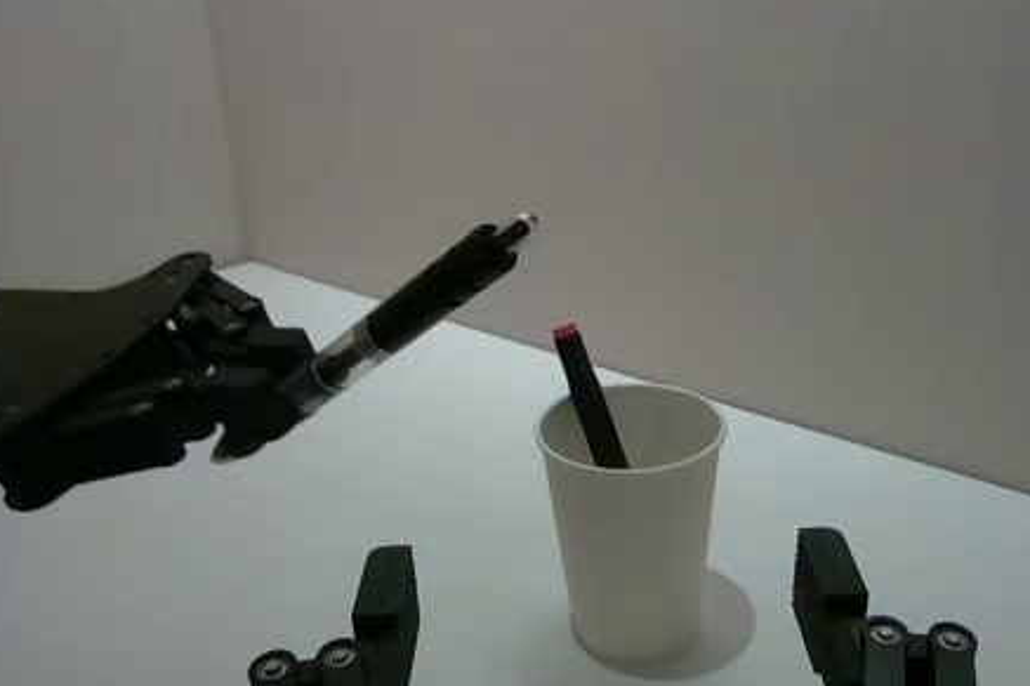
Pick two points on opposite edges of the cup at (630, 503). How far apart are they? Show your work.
True size ≈ 13.0 cm
Edge pixels: (630, 385), (630, 658)
Size in the image = 658 - 385 = 273 px
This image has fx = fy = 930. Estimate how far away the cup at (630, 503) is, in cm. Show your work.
Depth = focal length × true size / size in the image = 930 × 13.0 / 273 = 44.3 cm
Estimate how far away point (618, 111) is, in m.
0.671
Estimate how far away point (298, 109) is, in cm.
91.2
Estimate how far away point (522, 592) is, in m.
0.505
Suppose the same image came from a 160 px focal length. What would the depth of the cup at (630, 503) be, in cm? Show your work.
Depth = focal length × true size / size in the image = 160 × 13.0 / 273 = 7.6 cm
